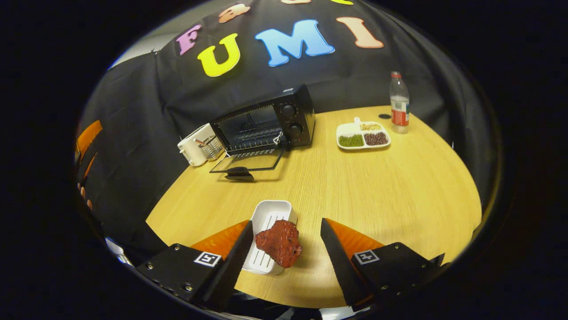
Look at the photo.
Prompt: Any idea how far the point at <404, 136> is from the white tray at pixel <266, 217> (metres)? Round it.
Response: That's roughly 0.43 m.

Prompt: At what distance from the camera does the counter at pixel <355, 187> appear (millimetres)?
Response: That's 249 mm.

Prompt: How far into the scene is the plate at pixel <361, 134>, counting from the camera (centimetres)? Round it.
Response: Around 35 cm.

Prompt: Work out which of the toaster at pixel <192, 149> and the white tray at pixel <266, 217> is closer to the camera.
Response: The white tray is closer.

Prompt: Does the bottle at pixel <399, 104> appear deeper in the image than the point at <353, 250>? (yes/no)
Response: Yes.

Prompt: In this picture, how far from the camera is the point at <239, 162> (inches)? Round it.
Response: Approximately 18 in.

